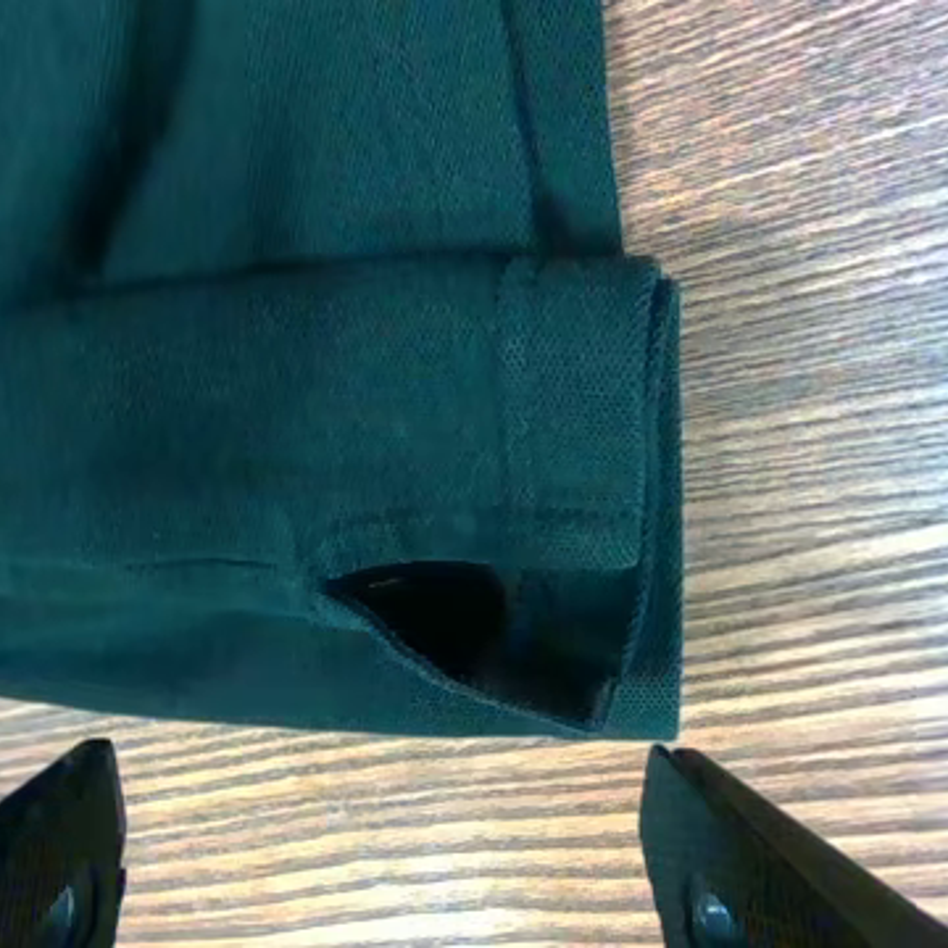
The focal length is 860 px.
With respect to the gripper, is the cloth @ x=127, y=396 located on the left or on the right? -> left
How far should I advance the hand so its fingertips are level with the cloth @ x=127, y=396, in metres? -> around 0.061 m
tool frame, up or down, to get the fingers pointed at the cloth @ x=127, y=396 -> up
